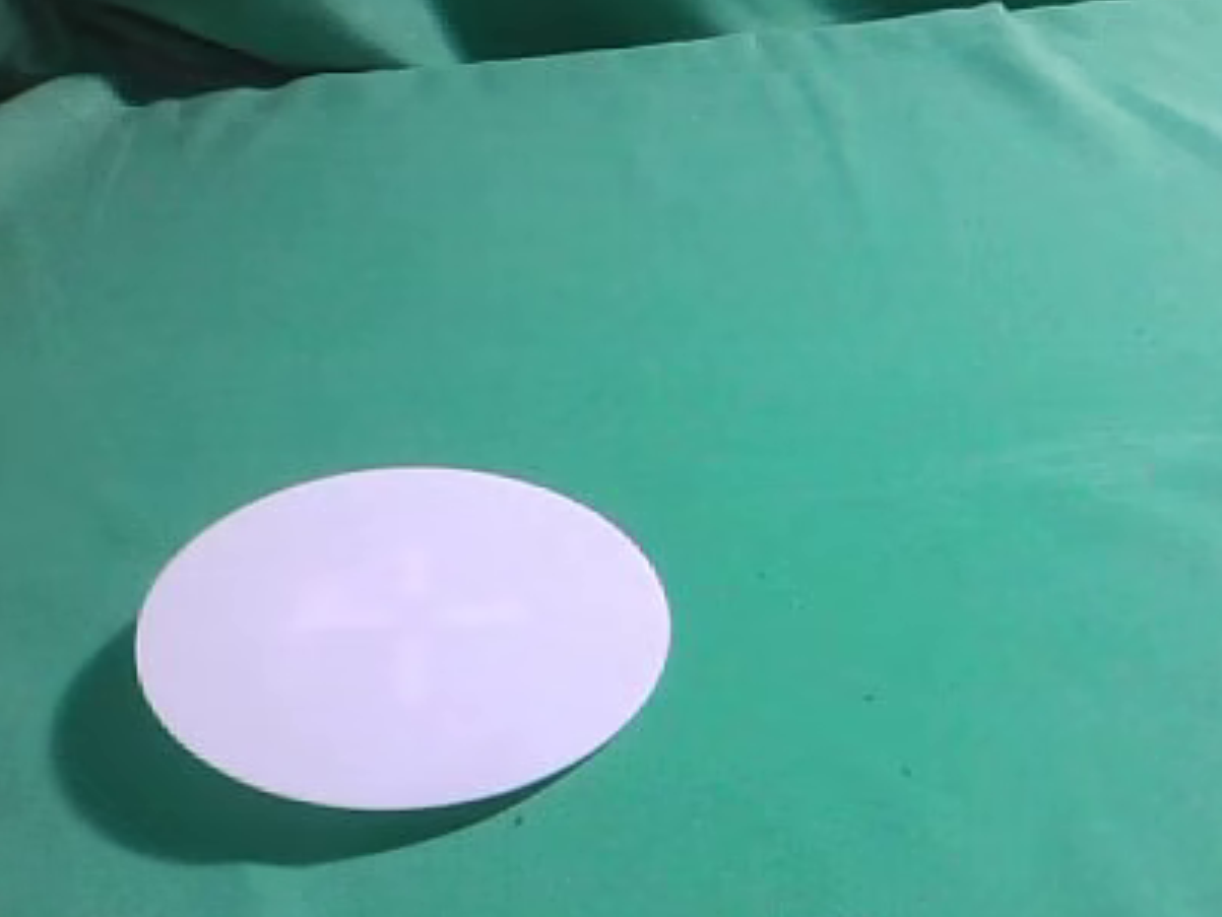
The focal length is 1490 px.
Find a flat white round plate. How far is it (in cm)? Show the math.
Pixel: (403, 635)
Edges: (135, 638), (668, 638)
Size in the image = 668 - 135 = 533 px
Real size ≈ 11.6 cm
Depth = focal length * real size / size in the image = 1490 * 11.6 / 533 = 32.4 cm
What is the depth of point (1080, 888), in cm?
28.4
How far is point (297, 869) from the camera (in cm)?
29.7
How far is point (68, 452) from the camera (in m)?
0.42
